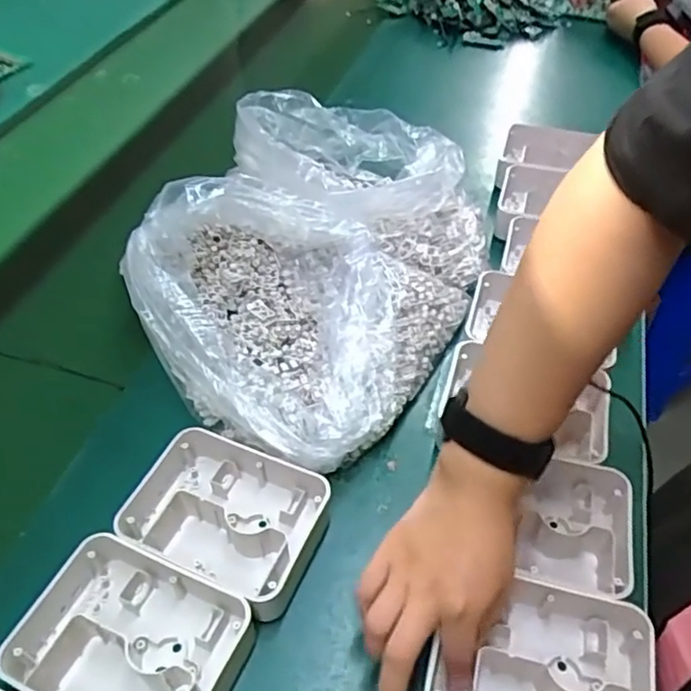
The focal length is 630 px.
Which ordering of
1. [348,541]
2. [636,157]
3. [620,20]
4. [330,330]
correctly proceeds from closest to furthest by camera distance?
[636,157]
[348,541]
[330,330]
[620,20]

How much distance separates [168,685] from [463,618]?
7.28 inches

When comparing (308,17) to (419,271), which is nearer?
(419,271)

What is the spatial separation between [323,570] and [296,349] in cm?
19.2

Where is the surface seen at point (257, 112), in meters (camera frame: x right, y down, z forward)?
(-0.096, -0.255, 0.689)

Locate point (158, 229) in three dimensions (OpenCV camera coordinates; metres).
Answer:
(-0.158, -0.098, 0.531)

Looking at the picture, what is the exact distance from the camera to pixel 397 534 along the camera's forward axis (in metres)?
0.387

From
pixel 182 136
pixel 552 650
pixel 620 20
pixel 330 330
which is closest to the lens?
pixel 552 650

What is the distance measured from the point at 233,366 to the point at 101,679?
22.5 centimetres

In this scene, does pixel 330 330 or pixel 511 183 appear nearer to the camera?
pixel 330 330

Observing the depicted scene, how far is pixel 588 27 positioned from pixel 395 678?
1115 mm

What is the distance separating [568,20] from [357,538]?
1009 mm

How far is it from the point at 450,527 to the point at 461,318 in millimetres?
258

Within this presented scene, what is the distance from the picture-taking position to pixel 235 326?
58.4 centimetres

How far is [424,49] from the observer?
1.000 meters

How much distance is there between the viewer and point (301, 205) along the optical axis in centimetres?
56.4

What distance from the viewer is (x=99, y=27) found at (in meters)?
1.216

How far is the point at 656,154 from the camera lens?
275 mm

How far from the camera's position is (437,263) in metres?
0.622

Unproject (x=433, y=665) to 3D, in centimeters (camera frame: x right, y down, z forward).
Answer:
(5.1, 18.5, 36.3)

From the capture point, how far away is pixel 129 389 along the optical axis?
22.31 inches

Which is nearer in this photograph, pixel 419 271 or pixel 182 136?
pixel 419 271

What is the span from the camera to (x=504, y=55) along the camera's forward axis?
1.023m
